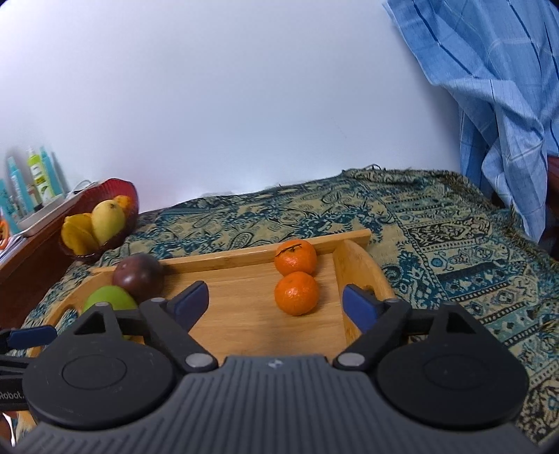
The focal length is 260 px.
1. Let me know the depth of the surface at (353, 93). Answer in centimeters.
50.2 cm
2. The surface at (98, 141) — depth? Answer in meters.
0.595 m
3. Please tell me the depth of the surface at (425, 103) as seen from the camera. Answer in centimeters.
48.8 cm
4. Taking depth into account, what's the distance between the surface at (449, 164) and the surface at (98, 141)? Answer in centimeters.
95.6 cm
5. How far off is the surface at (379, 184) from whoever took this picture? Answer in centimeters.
42.8 cm
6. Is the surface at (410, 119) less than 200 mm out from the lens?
no
